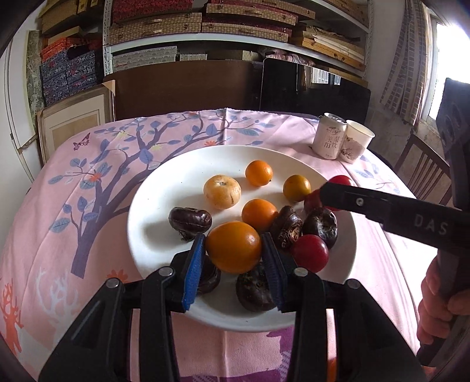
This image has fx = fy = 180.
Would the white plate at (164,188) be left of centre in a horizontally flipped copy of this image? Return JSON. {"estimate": "no"}
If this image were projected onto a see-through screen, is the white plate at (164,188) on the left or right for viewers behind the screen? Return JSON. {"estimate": "right"}
